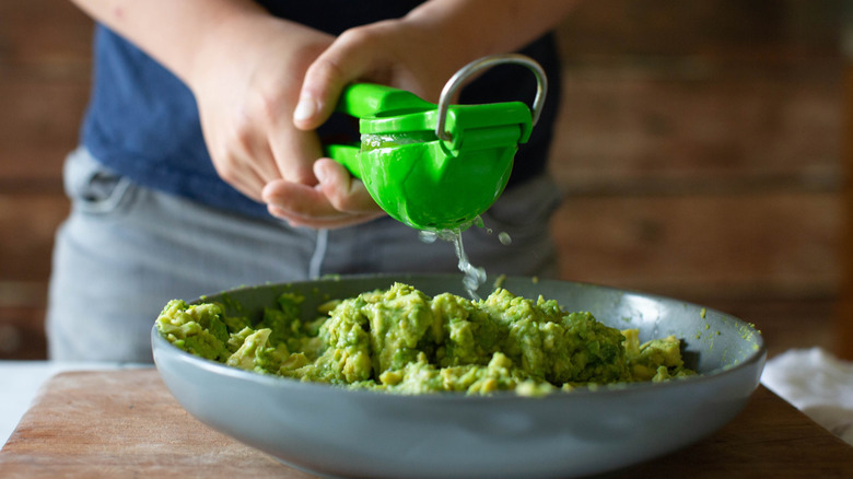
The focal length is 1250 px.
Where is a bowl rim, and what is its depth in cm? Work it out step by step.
Location: (462, 396)
Edge pixels: (155, 348), (763, 361)
Apparent span = sqrt((763 - 155)**2 + (361 - 348)**2) = 608 px
Real span ~ 27.0 cm
Depth = focal length * real span / apparent span = 1250 * 27.0 / 608 = 55.5 cm
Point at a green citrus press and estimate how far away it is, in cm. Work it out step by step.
Location: (435, 148)
Edge pixels: (348, 167), (538, 117)
Apparent span = sqrt((538 - 348)**2 + (167 - 117)**2) = 196 px
Real span ~ 9.8 cm
Depth = focal length * real span / apparent span = 1250 * 9.8 / 196 = 62.5 cm
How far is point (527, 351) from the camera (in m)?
0.62
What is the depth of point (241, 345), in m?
0.67
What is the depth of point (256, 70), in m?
0.73
